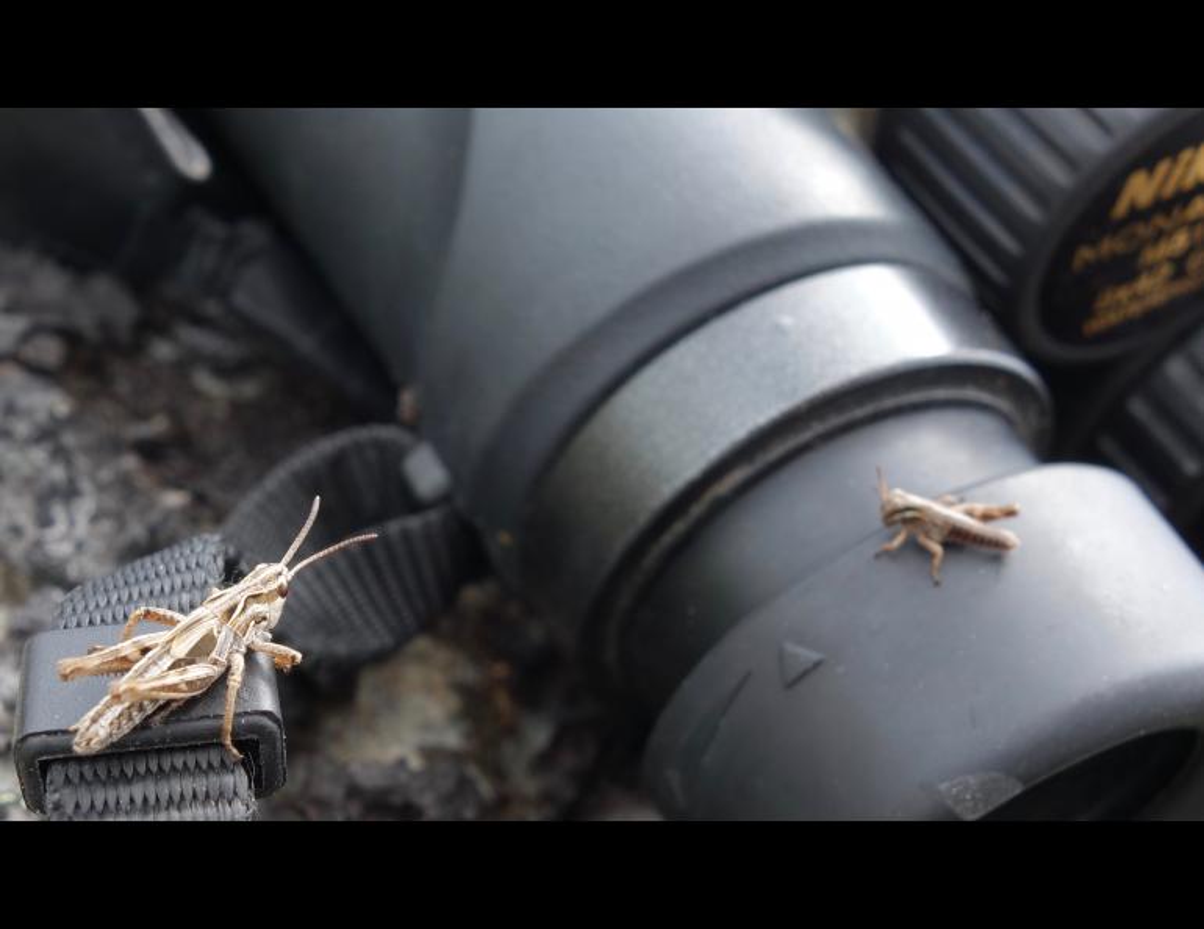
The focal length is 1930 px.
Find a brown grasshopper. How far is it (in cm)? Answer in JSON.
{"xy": [189, 651], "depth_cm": 12.9}
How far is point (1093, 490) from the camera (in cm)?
16.4
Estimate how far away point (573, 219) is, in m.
0.173
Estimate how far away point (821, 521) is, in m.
0.164
